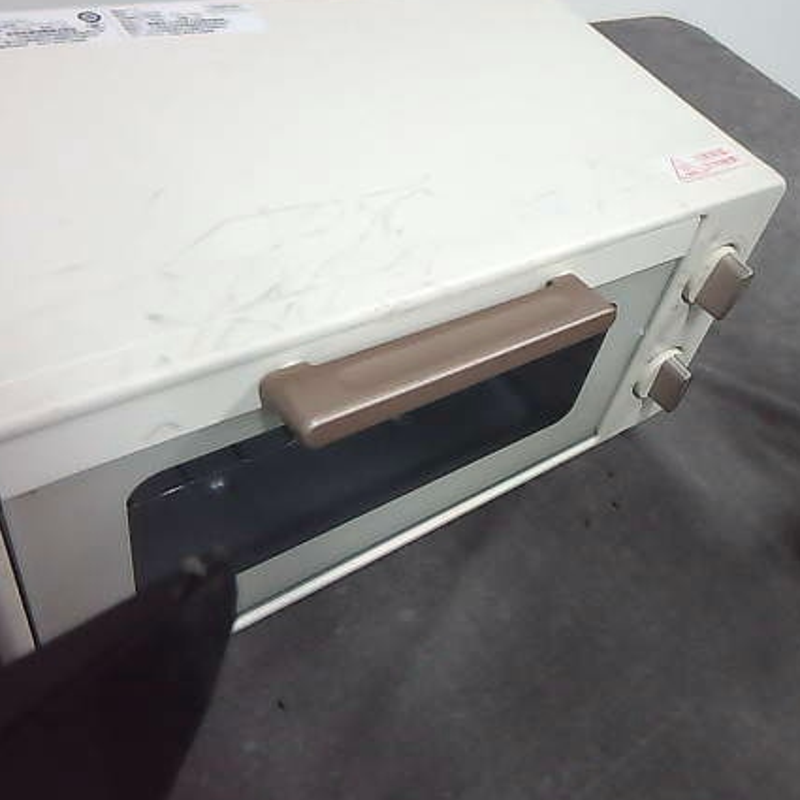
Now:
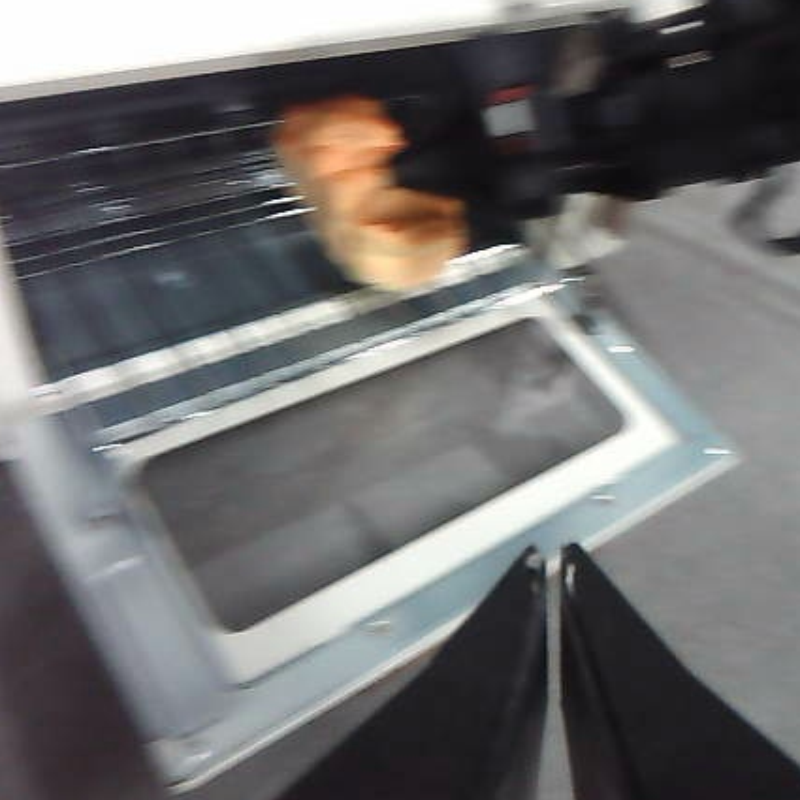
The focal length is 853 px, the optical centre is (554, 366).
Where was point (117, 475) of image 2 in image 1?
hidden
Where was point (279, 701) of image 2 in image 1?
out of view
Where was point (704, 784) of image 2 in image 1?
on the gripper
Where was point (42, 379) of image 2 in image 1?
hidden
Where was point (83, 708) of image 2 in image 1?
out of view
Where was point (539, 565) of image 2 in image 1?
on the gripper
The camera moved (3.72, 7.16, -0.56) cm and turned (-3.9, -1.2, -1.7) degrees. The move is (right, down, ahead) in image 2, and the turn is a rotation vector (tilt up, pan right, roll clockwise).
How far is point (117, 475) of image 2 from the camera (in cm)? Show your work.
Match in image 1: hidden, so can't triangulate
Depth ≈ 34.9 cm
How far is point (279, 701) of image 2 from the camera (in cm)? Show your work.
Match in image 1: out of view, so can't triangulate
Depth ≈ 30.5 cm
